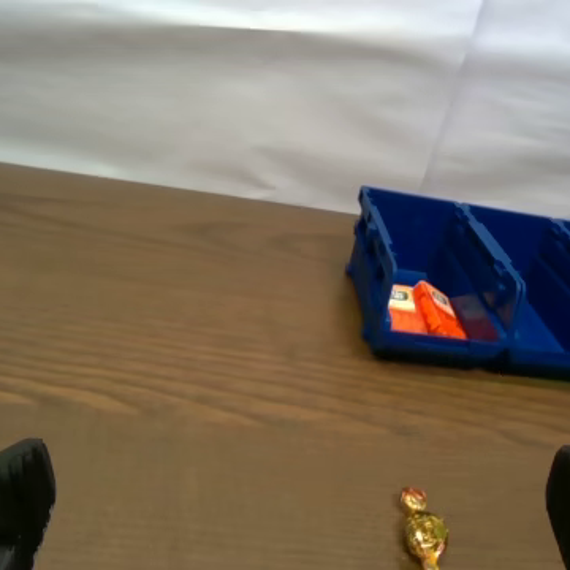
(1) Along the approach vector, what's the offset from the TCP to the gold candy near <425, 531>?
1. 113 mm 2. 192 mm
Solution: 1. 113 mm
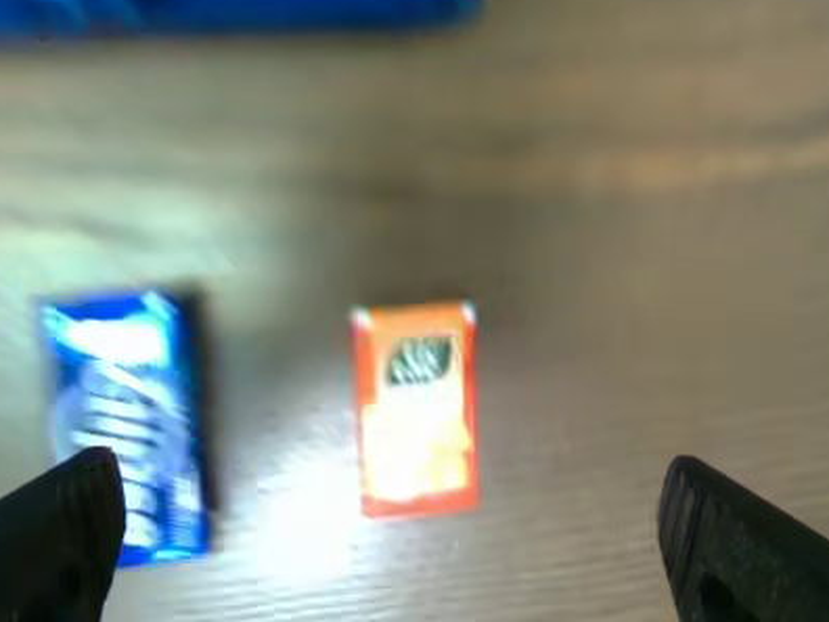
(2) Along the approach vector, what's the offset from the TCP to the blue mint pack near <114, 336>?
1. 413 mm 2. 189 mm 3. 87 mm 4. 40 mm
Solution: 3. 87 mm
